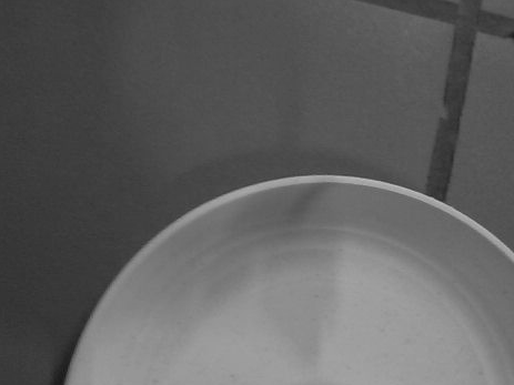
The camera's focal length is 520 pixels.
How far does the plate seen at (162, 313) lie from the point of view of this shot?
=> Approximately 20.5 centimetres.
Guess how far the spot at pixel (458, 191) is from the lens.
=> Approximately 23.5 centimetres.
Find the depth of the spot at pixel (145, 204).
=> Approximately 21.9 centimetres.
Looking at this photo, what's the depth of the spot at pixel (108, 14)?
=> Approximately 22.5 centimetres.
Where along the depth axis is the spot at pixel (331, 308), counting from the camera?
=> Approximately 21.9 centimetres.
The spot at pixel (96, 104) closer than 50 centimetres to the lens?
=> Yes.
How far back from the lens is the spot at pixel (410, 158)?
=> Approximately 23.4 centimetres.
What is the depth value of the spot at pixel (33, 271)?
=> Approximately 21.1 centimetres.
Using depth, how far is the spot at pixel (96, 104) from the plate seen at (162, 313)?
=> Approximately 9.3 centimetres.
